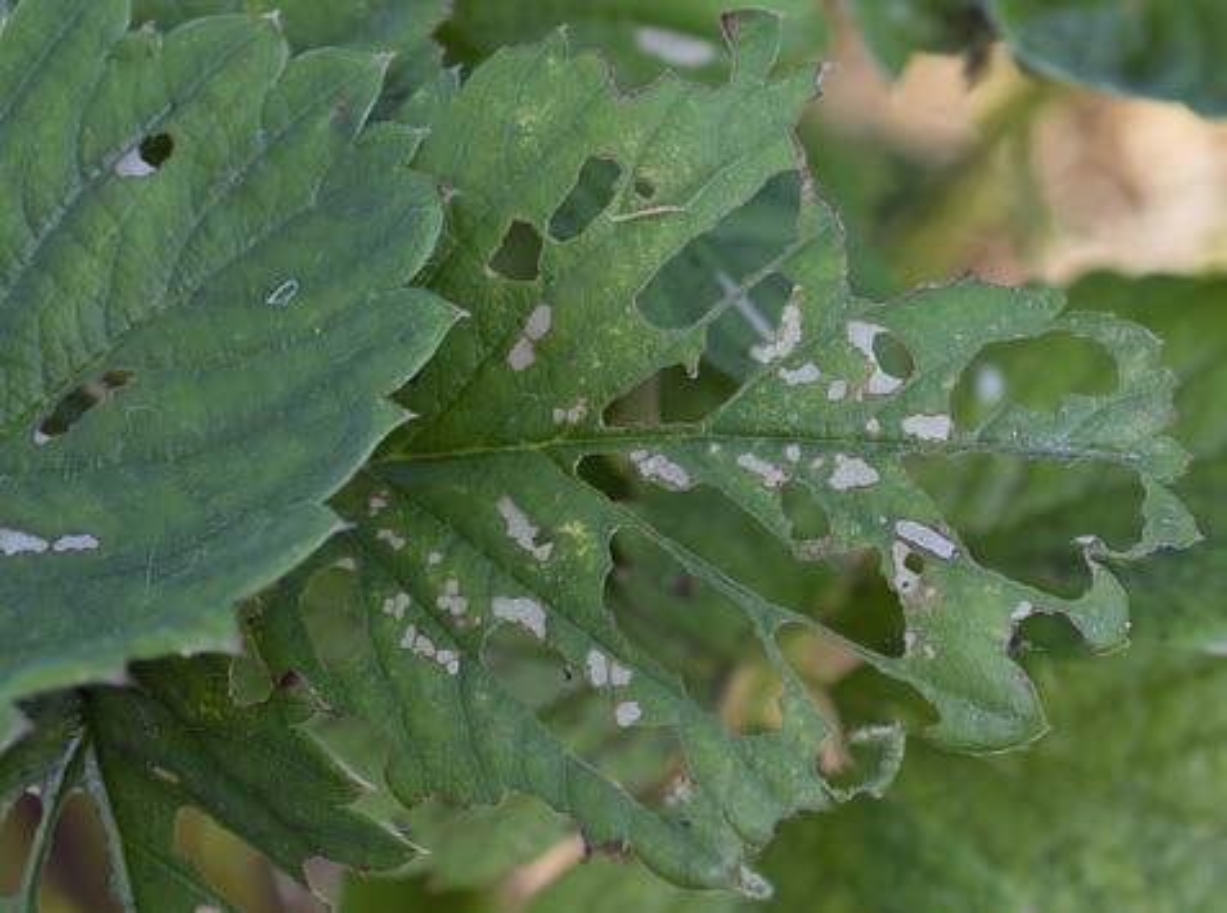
The camera sees the irregular ragged hole @ (1032, 507) at a depth of 0.234m.
A straight line from the window feeding damage @ (675, 47) to point (291, 718) would be 0.071m long.
Of the two, the window feeding damage @ (675, 47) and point (469, 525), the farther is the window feeding damage @ (675, 47).
The camera sees point (291, 718) at a depth of 0.181m.
In camera coordinates, point (320, 700) has a depth of 0.184m.
Relative to the camera, point (654, 145) sits at a depth of 0.183m.
